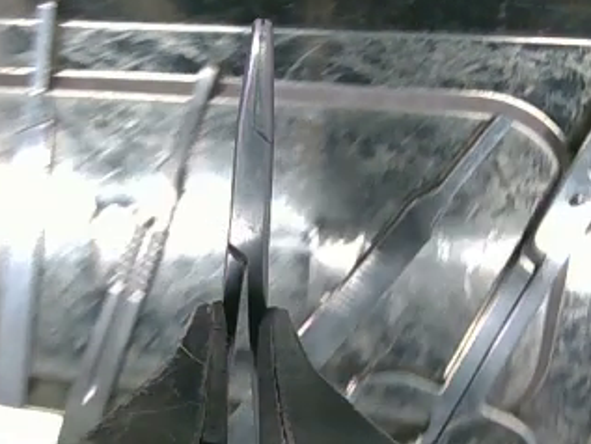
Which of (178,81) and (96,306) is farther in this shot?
(96,306)

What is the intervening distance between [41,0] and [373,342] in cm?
12.2

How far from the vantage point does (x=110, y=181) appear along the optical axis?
19.3 cm

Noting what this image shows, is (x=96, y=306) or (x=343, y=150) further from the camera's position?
(x=96, y=306)

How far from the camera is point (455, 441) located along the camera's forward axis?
203 mm

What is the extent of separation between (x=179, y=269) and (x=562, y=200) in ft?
0.324

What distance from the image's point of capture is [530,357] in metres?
0.193

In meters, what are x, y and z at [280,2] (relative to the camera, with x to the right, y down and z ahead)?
(-0.004, -0.051, 0.171)

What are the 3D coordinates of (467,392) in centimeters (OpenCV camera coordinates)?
(4.6, 4.6, 19.8)

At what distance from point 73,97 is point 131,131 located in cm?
1.7

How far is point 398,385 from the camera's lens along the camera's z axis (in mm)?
201

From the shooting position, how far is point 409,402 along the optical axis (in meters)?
0.202

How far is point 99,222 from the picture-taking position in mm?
198

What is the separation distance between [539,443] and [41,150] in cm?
15.5

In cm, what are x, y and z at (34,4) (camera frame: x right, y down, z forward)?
(-6.5, -5.4, 18.0)

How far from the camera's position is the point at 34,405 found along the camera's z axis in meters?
0.222

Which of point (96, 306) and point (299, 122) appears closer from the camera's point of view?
point (299, 122)

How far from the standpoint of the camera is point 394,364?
19.9cm

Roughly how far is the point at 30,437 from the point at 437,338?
13.0 cm

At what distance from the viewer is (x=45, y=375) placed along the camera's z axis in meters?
0.218

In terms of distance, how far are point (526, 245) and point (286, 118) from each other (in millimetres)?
67
